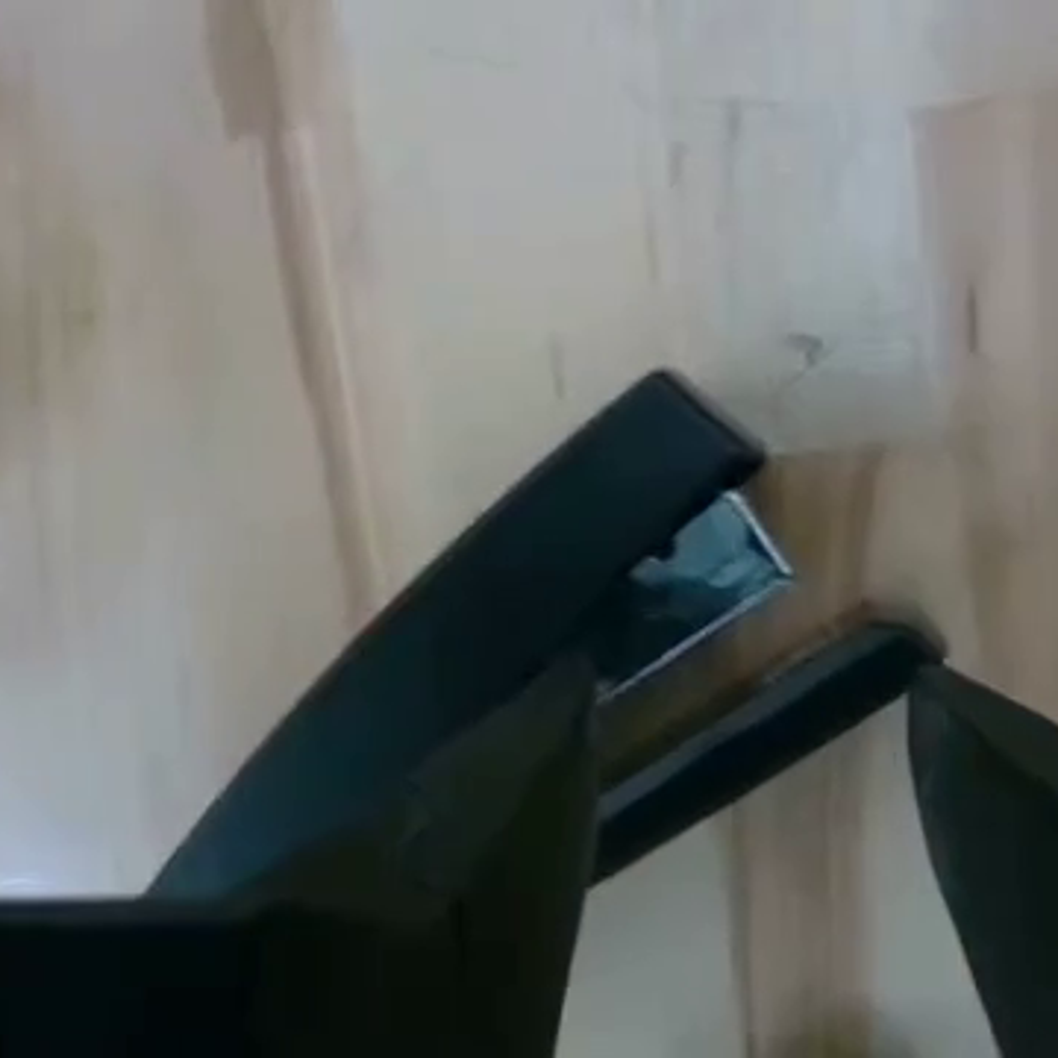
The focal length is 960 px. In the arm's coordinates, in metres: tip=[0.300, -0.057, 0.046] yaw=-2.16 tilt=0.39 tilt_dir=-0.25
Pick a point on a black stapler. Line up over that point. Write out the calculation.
Black stapler: pixel (668, 553)
Spot straight below the gripper: (770, 667)
Error right in the picture ≈ -0.015 m
Error up in the picture ≈ 0.017 m
Picture right, in the arm's axes = (cos(yaw), sin(yaw)) = (cos(-2.16), sin(-2.16)) = (-0.556, -0.831)
Picture up, in the arm's axes = (-sin(yaw), cos(yaw)) = (0.831, -0.556)
Move = error right · picture right + error up · picture up = -0.015 · (-0.556, -0.831) + 0.017 · (0.831, -0.556) = (0.022, 0.003) m
New position = tip + move = (0.300, -0.057) + (0.022, 0.003) = (0.322, -0.054) m
Length of the move = √(0.022² + 0.003²) = 0.022 m
Already lined up (within 0.02 m)? 0.022 ≥ 0.02, so no
